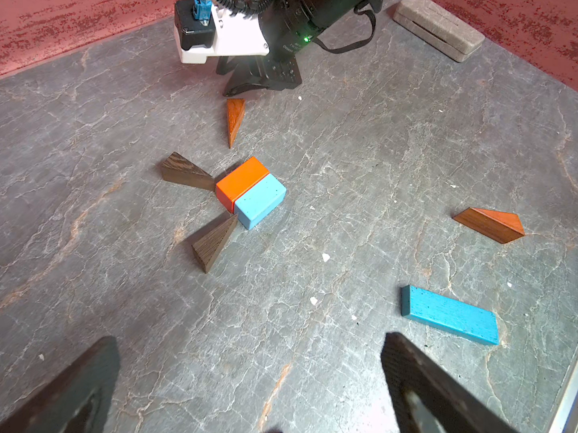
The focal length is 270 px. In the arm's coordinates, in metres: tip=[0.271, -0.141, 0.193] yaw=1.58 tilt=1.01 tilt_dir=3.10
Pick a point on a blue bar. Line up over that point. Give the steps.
Blue bar: pixel (449, 315)
Spot straight below the gripper: (236, 360)
Gap right in the image ≈ 0.217 m
Gap up in the image ≈ 0.035 m
Image right, in the arm's axes = (cos(yaw), sin(yaw)) = (cos(1.58), sin(1.58)) = (-0.009, 1.000)
Image up, in the arm's axes = (-sin(yaw), cos(yaw)) = (-1.000, -0.009)
Move = gap right · image right + gap up · image up = 0.217 · (-0.009, 1.000) + 0.035 · (-1.000, -0.009) = (-0.037, 0.217) m
Goal = tip + move = (0.271, -0.141) + (-0.037, 0.217) = (0.234, 0.076) m
Distance to move = √((-0.037)² + 0.217²) = 0.220 m
Already lined up (within 0.02 m)? 0.220 ≥ 0.02, so no
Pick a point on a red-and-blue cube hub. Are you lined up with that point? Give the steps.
Red-and-blue cube hub: pixel (250, 192)
Spot straight below the gripper: (236, 360)
Gap right in the image ≈ 0.011 m
Gap up in the image ≈ 0.154 m
Image right, in the arm's axes = (cos(yaw), sin(yaw)) = (cos(1.58), sin(1.58)) = (-0.009, 1.000)
Image up, in the arm's axes = (-sin(yaw), cos(yaw)) = (-1.000, -0.009)
Move = gap right · image right + gap up · image up = 0.011 · (-0.009, 1.000) + 0.154 · (-1.000, -0.009) = (-0.154, 0.010) m
Goal = tip + move = (0.271, -0.141) + (-0.154, 0.010) = (0.117, -0.131) m
Distance to move = √((-0.154)² + 0.010²) = 0.154 m
Lined up (within 0.02 m)? 0.154 ≥ 0.02, so no
